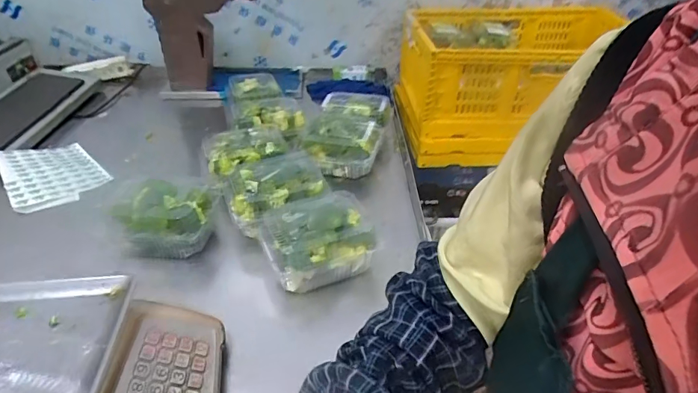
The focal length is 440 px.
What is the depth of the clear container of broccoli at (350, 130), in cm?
99.4
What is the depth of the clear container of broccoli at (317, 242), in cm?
69.9
